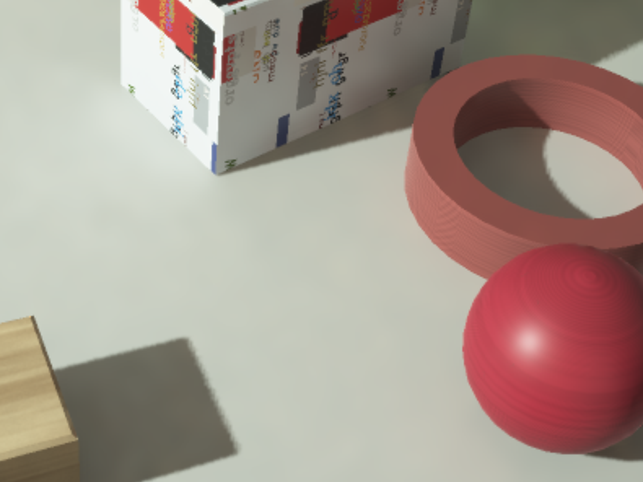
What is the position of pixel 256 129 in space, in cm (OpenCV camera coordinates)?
(-2.3, -4.0, 50.1)

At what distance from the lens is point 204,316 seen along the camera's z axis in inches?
17.92

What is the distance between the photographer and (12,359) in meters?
0.399

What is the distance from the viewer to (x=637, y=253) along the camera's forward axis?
466 mm

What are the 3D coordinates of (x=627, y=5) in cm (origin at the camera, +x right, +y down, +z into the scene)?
(13.3, -10.2, 60.5)

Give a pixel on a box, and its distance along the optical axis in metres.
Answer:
[295,2], 0.472 metres

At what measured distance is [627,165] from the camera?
1.727ft

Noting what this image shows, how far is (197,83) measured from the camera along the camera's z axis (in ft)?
1.593

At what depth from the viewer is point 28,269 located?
0.463 meters

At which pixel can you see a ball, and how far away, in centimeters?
[568, 349], 38.7 centimeters

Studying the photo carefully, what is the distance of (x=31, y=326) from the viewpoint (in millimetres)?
408

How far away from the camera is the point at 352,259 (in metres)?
0.479
